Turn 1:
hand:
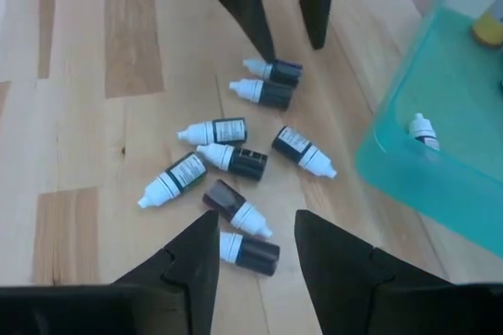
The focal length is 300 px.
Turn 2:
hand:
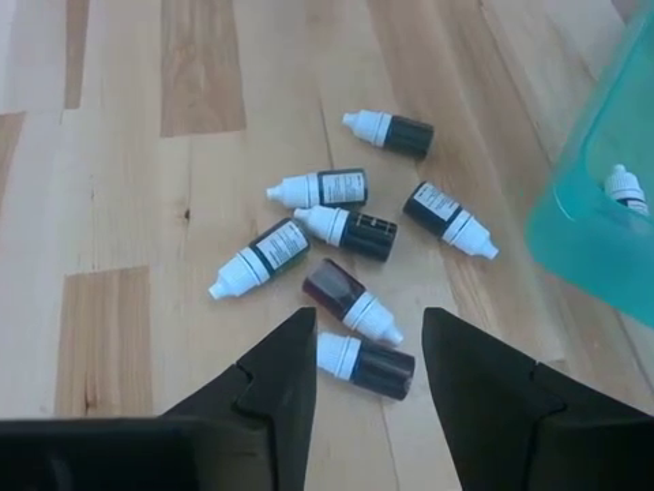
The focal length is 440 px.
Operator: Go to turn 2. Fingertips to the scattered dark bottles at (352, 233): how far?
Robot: Approx. 9.7cm.
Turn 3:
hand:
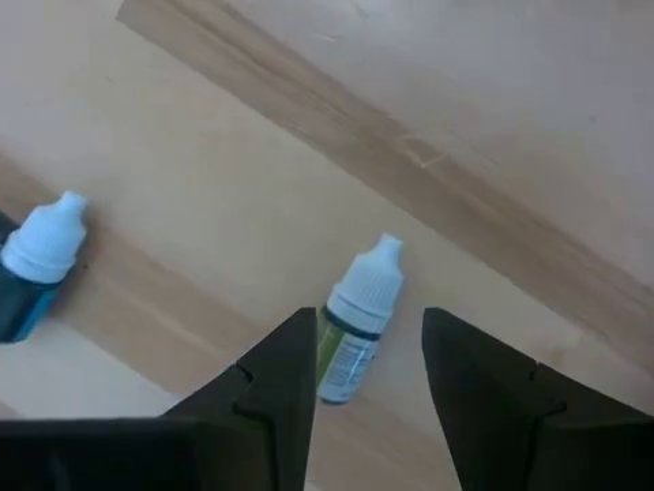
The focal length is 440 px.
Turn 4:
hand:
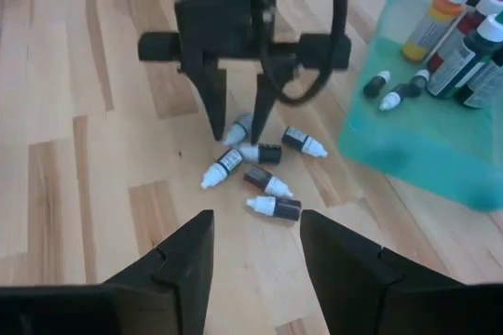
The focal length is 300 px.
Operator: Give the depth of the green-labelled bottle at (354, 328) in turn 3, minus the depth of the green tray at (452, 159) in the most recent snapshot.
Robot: -13.9cm.
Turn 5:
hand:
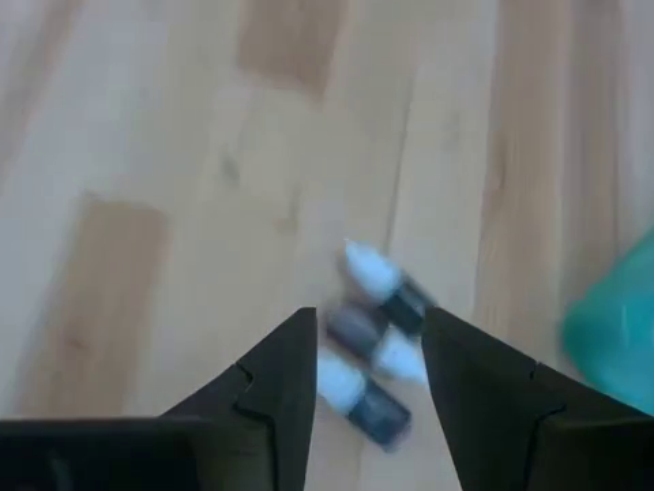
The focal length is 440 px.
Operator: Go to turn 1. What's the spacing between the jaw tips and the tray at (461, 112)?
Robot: Approx. 24.4cm.
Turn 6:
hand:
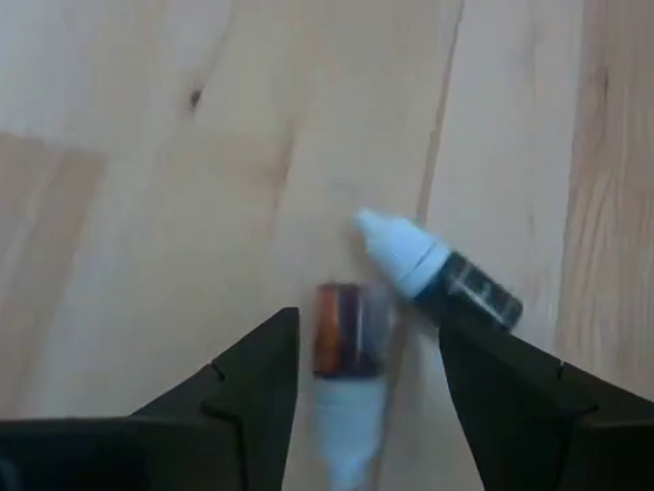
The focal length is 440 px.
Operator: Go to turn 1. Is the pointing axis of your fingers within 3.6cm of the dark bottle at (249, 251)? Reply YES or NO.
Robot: NO.
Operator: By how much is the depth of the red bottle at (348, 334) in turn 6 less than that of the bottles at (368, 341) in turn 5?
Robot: 6.4cm.
